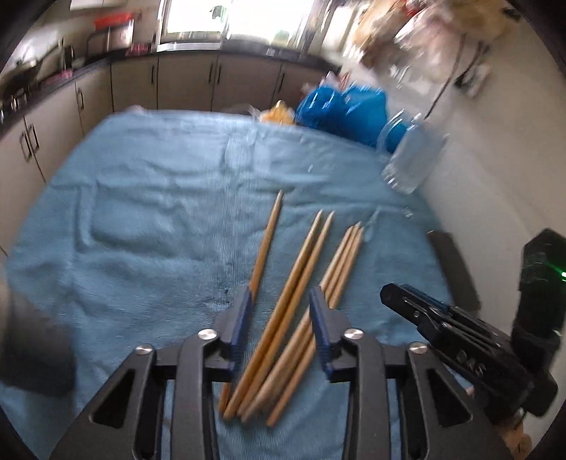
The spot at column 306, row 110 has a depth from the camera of 63 centimeters.
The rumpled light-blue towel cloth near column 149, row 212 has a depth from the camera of 20 centimeters.
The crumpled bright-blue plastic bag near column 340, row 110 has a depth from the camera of 56 centimeters.
